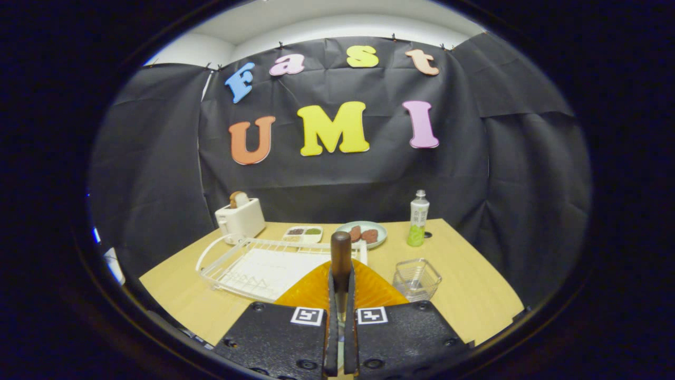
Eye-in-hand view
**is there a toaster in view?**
yes, there is

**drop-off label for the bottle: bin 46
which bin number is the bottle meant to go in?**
bin 46

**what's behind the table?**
black fabric curtains

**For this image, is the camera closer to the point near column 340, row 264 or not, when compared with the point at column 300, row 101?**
yes

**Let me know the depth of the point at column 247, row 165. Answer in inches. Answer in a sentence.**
The point at column 247, row 165 has a depth from the camera of 33.0 inches.

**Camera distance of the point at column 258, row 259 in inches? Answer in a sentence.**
The range from the camera to the point at column 258, row 259 is 17.7 inches.

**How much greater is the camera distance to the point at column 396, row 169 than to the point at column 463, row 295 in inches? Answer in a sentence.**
The camera's distance to the point at column 396, row 169 is greater than its distance to the point at column 463, row 295 by 21.7 inches.

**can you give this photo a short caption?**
a gripper facing a tabletop under colourful letters

